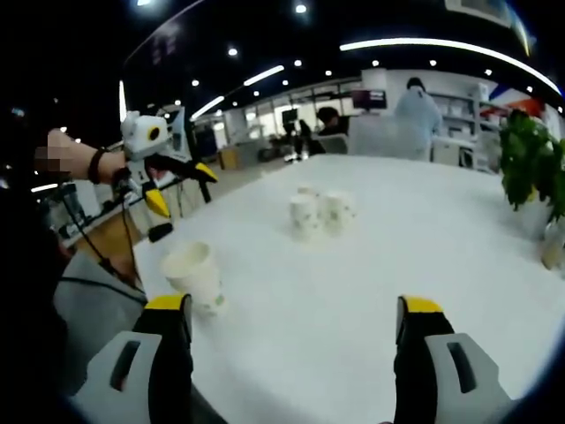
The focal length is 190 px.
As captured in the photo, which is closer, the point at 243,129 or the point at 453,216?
the point at 453,216

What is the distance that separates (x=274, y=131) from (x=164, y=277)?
5772 millimetres

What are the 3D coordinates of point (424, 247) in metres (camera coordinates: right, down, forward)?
(0.246, 0.060, 0.284)

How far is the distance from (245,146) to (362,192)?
5110 mm

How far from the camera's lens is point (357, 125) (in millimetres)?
1047

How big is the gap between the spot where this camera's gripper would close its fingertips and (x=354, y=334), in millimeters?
119

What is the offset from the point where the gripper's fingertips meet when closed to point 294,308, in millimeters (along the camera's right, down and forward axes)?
(-8, 72, 106)

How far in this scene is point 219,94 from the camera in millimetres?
4359

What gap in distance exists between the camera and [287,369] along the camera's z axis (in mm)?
153

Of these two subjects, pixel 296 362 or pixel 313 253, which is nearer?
pixel 296 362

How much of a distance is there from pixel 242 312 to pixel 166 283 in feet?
0.638

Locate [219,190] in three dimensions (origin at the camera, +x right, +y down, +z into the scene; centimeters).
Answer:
(-157.1, -54.1, 382.2)

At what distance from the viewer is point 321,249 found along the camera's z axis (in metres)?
0.344

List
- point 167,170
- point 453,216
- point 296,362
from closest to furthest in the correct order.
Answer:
point 296,362
point 167,170
point 453,216

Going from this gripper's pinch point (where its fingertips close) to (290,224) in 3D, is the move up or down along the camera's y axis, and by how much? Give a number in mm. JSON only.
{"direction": "up", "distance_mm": 33}

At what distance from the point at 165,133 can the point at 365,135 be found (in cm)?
109.3

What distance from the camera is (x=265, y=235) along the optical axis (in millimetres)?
420

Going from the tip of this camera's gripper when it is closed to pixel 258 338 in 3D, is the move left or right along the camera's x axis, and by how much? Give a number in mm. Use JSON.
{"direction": "left", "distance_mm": 54}

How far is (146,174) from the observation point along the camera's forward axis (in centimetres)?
23.9

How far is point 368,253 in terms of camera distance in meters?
0.308

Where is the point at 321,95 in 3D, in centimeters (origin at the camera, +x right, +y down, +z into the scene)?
(89.5, -361.0, 479.5)

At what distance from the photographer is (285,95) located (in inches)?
194.15

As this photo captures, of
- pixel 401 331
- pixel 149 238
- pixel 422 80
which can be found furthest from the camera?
pixel 422 80

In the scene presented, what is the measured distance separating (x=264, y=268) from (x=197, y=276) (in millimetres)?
148

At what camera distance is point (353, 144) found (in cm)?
109.6

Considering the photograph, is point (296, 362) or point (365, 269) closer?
point (296, 362)

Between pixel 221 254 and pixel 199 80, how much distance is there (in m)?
4.890
